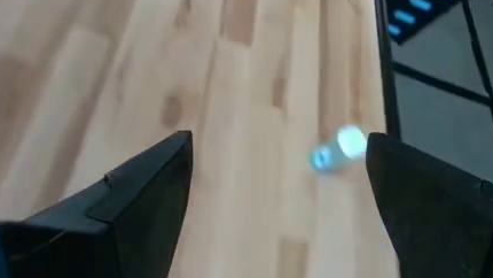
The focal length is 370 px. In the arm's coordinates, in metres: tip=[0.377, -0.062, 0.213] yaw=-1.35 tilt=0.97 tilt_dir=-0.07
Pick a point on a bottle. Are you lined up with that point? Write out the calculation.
Bottle: at (344, 149)
Where the gripper would land if lowered straight down: (155, 253)
Error right in the picture ≈ 0.148 m
Error up in the picture ≈ 0.087 m
Picture right, in the arm's axes = (cos(yaw), sin(yaw)) = (cos(-1.35), sin(-1.35)) = (0.219, -0.976)
Picture up, in the arm's axes = (-sin(yaw), cos(yaw)) = (0.976, 0.219)
Move = error right × picture right + error up × picture up = 0.148 × (0.219, -0.976) + 0.087 × (0.976, 0.219) = (0.117, -0.125) m
Target = tip + move = (0.377, -0.062) + (0.117, -0.125) = (0.494, -0.187) m
Distance to move = √(0.117² + (-0.125)²) = 0.171 m
Lined up (within 0.02 m)? 0.171 ≥ 0.02, so no
